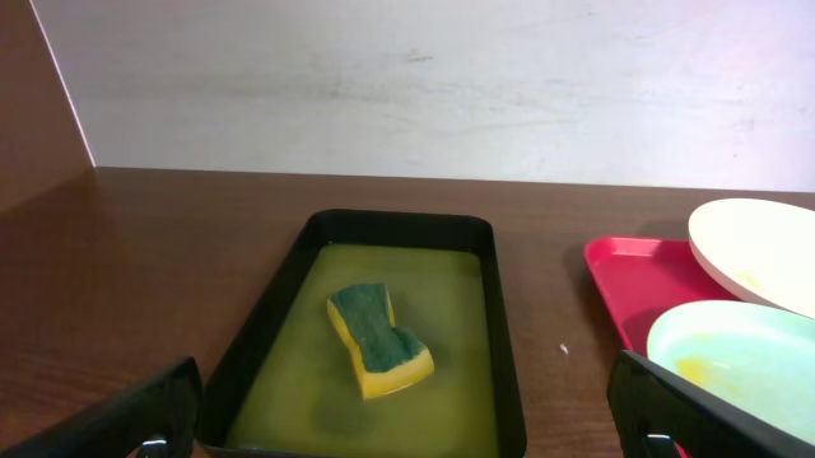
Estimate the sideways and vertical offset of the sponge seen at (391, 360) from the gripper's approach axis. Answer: Shift 1.2 cm left and 13.6 cm down.
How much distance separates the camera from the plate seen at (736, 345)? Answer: Close to 32.8 cm.
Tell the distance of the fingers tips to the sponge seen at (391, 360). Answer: The gap is 20.1 cm.
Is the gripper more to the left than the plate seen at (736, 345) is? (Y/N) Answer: Y
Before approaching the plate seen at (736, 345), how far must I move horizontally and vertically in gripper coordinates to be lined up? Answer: You'd move 26.4 cm right and 15.6 cm down.
